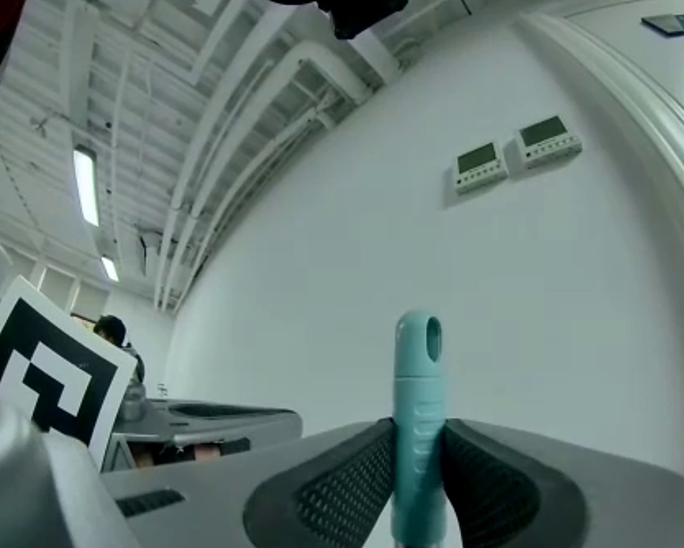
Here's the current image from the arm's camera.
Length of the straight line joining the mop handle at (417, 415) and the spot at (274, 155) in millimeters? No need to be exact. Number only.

1801

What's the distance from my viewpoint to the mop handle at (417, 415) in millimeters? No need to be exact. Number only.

88

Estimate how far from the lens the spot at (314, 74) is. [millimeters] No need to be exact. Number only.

1076

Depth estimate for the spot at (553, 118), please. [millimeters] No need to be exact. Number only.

258

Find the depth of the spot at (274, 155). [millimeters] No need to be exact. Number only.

1608

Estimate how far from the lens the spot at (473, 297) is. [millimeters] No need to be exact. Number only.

273

